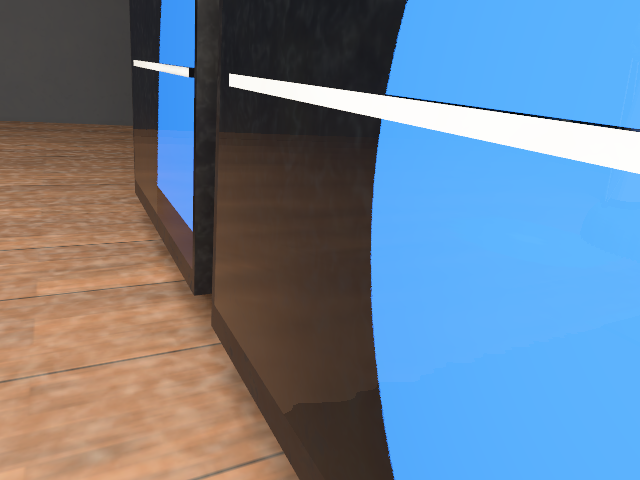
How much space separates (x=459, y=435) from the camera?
431mm

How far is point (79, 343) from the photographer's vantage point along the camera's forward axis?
1.125 meters

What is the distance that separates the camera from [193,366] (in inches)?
42.65

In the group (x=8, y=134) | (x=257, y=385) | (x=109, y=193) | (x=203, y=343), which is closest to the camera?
(x=257, y=385)

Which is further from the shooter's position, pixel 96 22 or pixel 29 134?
pixel 96 22

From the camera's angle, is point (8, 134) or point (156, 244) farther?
point (8, 134)

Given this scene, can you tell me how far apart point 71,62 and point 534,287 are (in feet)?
16.217

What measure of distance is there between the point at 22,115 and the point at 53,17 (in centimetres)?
90.5

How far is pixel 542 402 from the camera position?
351 mm

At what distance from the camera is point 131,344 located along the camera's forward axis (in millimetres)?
1142

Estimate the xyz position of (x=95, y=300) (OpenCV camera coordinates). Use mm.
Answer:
(-627, 169, 1328)

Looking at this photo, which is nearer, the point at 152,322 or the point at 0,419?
the point at 0,419

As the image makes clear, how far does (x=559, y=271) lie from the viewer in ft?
1.086

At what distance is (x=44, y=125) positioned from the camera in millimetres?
4215

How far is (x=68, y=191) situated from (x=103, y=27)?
2759 millimetres

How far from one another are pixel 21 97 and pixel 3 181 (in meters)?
2.366

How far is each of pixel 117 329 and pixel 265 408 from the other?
609 mm

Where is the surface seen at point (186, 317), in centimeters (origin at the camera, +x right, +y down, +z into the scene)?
(-36.2, 21.0, 128.8)

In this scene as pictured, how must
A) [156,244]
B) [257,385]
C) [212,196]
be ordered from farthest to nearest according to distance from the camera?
[156,244], [212,196], [257,385]

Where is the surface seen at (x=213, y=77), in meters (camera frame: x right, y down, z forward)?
(-0.225, -0.343, 1.004)

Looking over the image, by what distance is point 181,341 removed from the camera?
1175 mm

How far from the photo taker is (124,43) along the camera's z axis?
14.679 ft

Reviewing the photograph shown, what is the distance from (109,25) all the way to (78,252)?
11.730 feet
